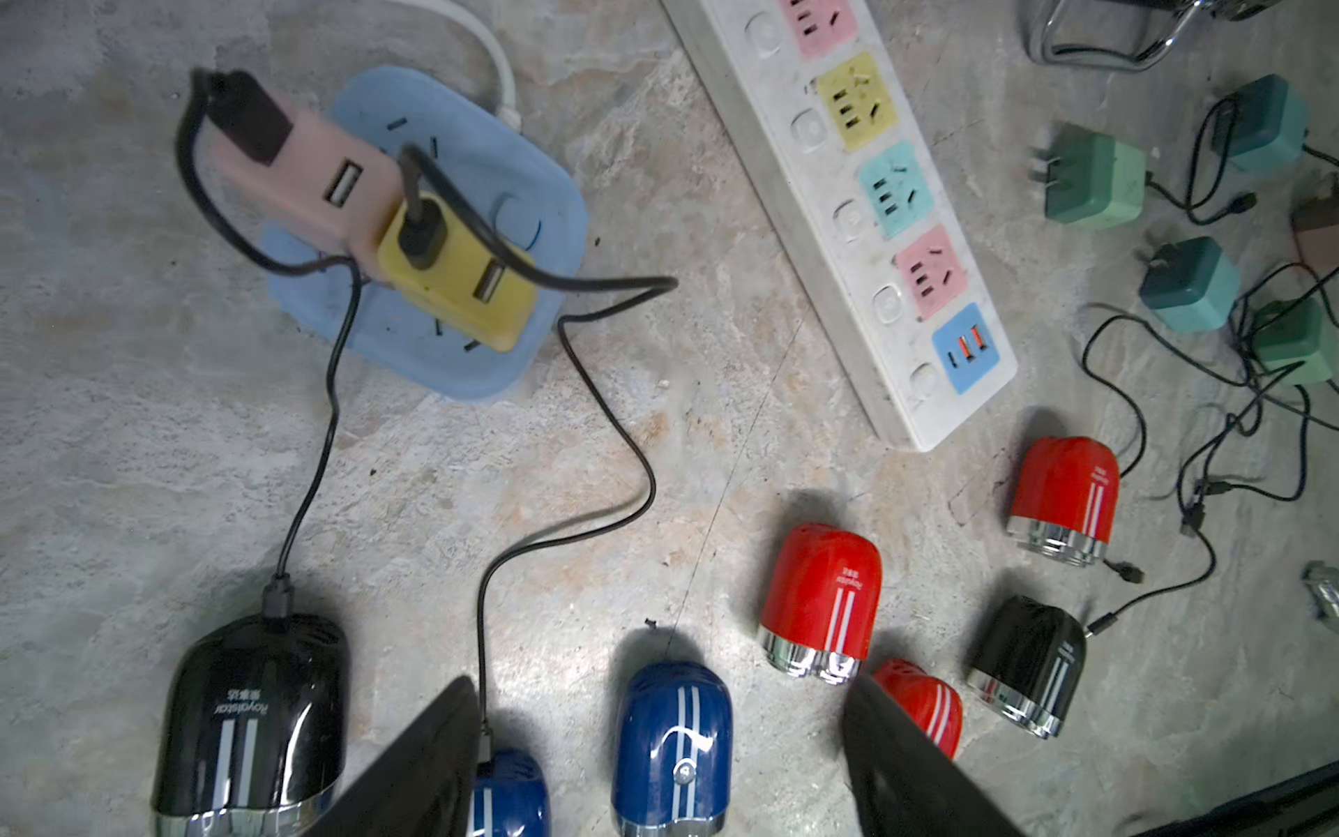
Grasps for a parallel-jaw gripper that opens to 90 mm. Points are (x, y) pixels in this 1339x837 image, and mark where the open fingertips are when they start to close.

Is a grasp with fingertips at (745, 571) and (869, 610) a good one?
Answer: Yes

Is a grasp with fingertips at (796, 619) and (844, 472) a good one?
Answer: No

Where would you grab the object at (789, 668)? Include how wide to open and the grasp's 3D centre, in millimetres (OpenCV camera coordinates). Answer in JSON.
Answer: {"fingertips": [[787, 679], [840, 508]], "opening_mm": 88, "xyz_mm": [82, 82, 248]}

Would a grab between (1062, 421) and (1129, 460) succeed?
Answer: No

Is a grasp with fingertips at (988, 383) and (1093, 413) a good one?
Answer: No

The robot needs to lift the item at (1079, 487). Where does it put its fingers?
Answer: [[1018, 561], [1068, 429]]

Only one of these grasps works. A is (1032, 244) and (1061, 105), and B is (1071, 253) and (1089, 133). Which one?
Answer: B

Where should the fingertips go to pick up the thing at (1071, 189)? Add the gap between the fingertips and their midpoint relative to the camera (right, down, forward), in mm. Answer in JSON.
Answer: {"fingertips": [[1080, 264], [1092, 125]], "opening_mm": 82, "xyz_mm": [267, -137, 294]}

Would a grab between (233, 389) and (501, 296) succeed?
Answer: No

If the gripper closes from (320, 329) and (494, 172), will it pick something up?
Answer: Yes

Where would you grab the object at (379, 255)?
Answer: [[263, 290], [525, 207]]

